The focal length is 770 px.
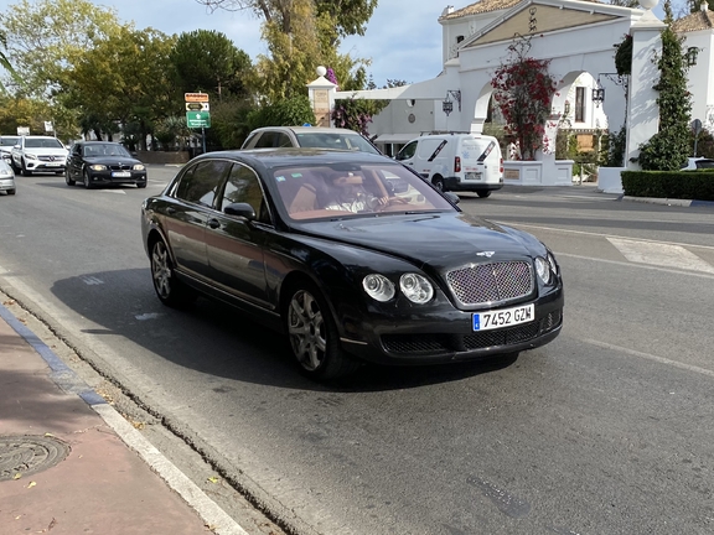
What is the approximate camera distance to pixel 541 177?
2783cm

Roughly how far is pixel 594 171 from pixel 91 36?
1927 inches

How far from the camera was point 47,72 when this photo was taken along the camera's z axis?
3.90 meters

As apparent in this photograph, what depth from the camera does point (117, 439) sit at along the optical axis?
432 centimetres

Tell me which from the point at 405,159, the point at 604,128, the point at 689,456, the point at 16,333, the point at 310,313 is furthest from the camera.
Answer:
the point at 604,128

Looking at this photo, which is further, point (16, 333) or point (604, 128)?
point (604, 128)

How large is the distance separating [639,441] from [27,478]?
10.7 feet

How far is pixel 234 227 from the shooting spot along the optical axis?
6.29 m

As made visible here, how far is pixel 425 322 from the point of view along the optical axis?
4816mm

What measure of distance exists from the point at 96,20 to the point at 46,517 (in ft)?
233

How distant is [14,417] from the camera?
184 inches

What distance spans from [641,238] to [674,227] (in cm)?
188

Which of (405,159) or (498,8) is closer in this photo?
(405,159)

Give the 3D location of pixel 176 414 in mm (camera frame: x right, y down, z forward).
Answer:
(-1156, 941, 4919)

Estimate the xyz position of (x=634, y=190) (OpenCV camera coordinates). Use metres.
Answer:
(7.71, -2.16, 21.56)

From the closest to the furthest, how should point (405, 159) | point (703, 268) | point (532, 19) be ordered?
point (703, 268) → point (405, 159) → point (532, 19)

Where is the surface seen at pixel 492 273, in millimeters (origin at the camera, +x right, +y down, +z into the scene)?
(885, 36, 5038)

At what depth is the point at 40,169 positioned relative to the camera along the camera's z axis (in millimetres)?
32195

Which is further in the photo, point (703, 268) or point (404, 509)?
point (703, 268)

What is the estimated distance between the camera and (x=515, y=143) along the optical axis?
29.4 metres

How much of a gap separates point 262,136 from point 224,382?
514 inches

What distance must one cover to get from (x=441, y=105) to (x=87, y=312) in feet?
90.9

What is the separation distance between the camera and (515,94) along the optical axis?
28.6 meters
